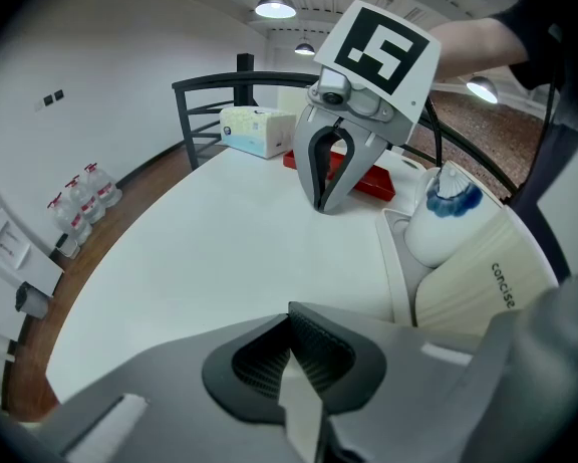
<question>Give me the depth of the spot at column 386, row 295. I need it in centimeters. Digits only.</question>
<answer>12.0</answer>
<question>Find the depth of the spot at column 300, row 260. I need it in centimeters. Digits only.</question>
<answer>13.2</answer>
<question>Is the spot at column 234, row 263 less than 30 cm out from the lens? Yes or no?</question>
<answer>Yes</answer>
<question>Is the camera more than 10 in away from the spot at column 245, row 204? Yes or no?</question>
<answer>No</answer>
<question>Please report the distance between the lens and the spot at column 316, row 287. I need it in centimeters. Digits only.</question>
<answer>11.8</answer>
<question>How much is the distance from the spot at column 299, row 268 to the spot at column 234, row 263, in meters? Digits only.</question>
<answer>0.055</answer>
